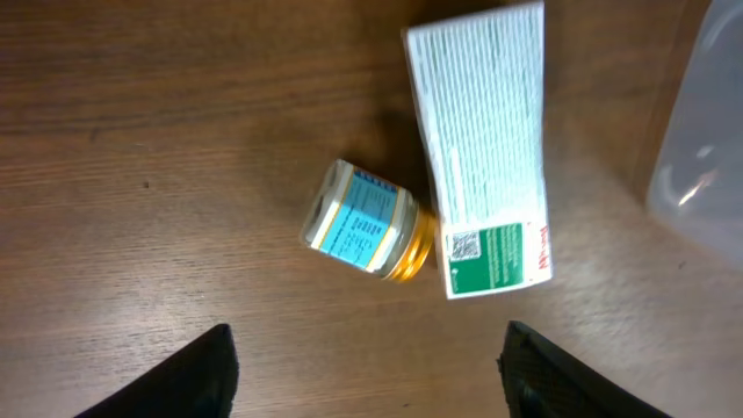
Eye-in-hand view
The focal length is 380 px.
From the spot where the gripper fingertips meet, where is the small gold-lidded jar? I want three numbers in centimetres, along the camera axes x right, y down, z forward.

[-0.1, -2.7, 5.8]

